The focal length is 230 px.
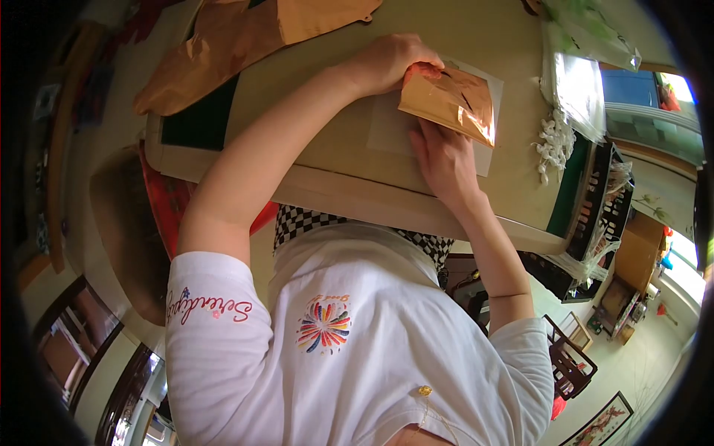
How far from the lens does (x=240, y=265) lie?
0.580 ft

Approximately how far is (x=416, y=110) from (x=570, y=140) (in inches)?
14.68

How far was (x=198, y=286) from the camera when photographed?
138 millimetres

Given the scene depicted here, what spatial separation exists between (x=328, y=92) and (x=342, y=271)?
0.210 metres

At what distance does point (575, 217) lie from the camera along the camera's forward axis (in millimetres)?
376

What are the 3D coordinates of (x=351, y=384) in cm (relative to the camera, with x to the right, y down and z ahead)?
(-1.0, 14.1, 16.1)

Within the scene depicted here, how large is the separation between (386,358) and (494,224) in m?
0.222

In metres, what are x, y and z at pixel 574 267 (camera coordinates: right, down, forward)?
(0.543, 0.118, 0.386)

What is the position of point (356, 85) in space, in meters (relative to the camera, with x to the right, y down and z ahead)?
(-0.007, -0.142, 0.209)

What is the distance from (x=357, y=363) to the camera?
182 mm

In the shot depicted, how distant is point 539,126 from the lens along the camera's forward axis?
29.4 centimetres

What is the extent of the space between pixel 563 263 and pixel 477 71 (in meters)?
0.514

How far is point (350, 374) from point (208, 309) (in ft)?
0.433

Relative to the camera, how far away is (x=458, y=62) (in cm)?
25.6

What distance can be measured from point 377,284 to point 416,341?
0.307 ft

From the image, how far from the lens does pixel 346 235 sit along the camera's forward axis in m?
0.411

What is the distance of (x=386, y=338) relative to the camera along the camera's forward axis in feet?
0.716

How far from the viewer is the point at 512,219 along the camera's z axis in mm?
352
